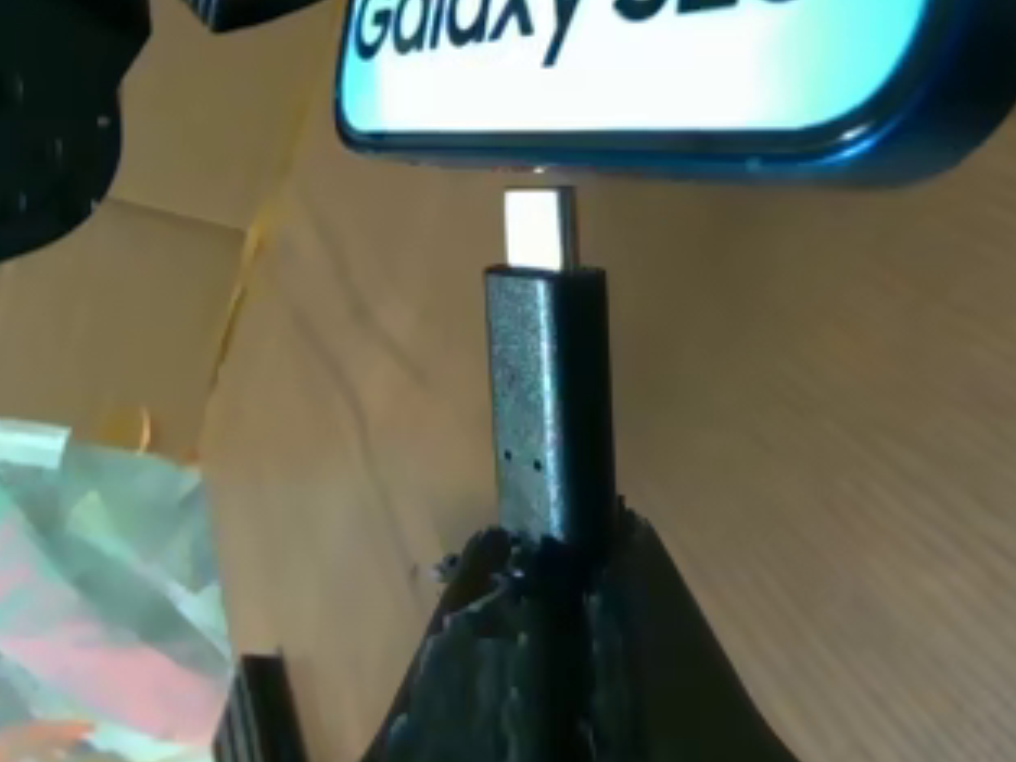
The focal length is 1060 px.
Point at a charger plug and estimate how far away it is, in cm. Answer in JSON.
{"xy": [545, 392], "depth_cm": 8.7}
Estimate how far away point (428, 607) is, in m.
0.434
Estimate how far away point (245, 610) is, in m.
0.666
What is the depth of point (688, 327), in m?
0.319
